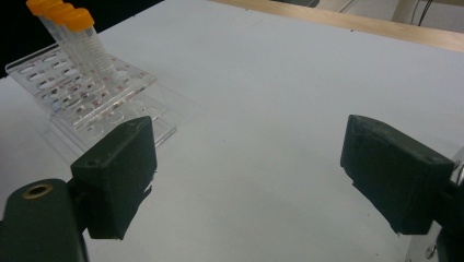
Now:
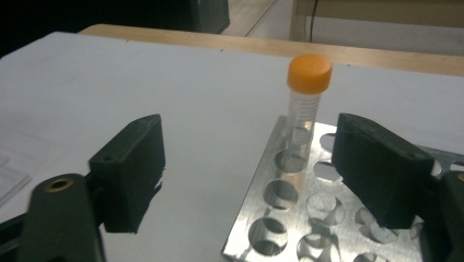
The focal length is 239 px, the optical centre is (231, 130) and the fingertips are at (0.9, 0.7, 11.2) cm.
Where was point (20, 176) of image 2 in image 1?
[169, 126]
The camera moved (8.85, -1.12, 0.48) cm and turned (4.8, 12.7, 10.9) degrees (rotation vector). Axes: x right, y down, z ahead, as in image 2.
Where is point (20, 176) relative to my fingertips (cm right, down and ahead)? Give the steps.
In image 1: (169, 126)
Lens distortion: small
Corrected for the turn = (169, 126) rotated by (-4.8, -12.7, -10.9) degrees = (110, 165)
Shift in x = 110 - 20 = 90 px
Pixels from centre = 110 - 231 = -121 px
Depth = (focal length × move right - pixels from centre × move ahead) / shift = (239 × 8.85 - (-121) × 0.48) / 90 = (2115.15 - (-58.08)) / 90 = 2173.23 / 90 = 24.1 cm
Right of the camera ≈ -21.6 cm
Down from the camera ≈ 4.7 cm
Offset = (right, down, depth) - fingertips = (-21.6, 4.7, 24.1) - (0.9, 0.7, 11.2) = (-22.5, 4.0, 12.9) cm
Between the fingers? no
